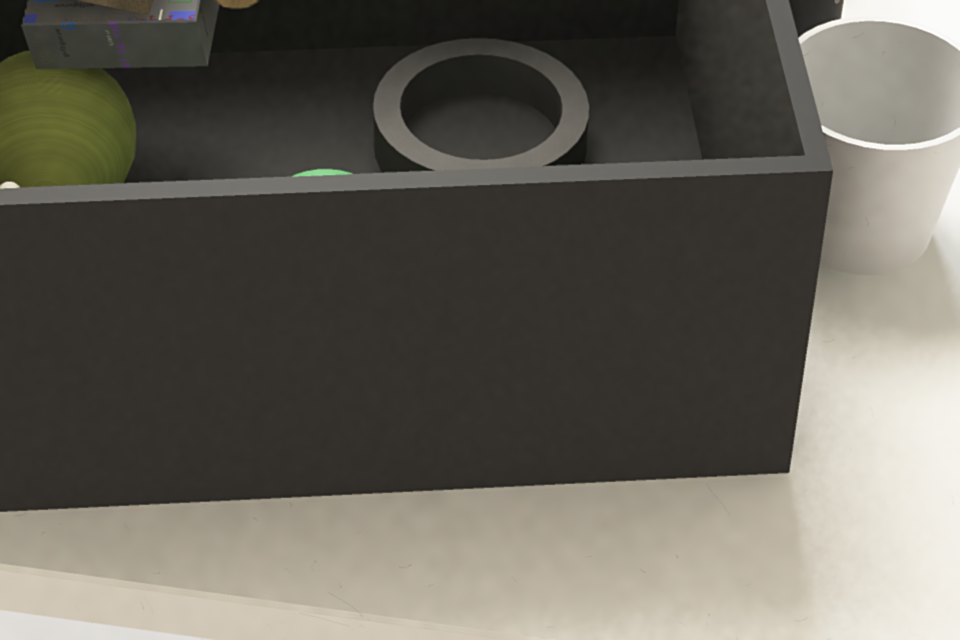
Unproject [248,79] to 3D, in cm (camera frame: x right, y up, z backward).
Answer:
(-11.2, 11.6, -136.3)

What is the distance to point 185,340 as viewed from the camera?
1105mm

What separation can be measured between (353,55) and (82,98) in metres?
0.181

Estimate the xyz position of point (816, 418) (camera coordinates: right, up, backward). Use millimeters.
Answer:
(145, -42, -1214)

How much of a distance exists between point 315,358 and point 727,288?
0.165 meters

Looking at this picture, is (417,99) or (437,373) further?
(417,99)

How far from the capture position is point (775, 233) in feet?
3.582

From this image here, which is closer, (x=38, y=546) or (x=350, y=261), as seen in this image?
(x=350, y=261)

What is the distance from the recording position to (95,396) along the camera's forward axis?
1.123m

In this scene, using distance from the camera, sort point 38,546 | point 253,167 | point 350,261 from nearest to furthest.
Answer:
point 350,261
point 38,546
point 253,167

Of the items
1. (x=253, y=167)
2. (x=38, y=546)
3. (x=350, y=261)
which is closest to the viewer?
(x=350, y=261)

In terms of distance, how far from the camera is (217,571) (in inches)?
45.10

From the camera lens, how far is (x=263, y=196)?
1.056 m

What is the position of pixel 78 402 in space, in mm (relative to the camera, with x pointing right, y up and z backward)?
(-160, -33, -1124)

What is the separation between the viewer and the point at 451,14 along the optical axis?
1.373m

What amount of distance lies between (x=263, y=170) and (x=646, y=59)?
7.95 inches

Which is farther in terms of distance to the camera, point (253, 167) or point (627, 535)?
point (253, 167)

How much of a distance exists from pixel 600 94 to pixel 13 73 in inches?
11.36

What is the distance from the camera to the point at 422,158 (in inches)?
50.71

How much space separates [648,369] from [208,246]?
190 millimetres

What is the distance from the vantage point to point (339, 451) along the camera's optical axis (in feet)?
3.797

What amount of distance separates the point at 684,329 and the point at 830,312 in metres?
0.156

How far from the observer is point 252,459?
1156 mm
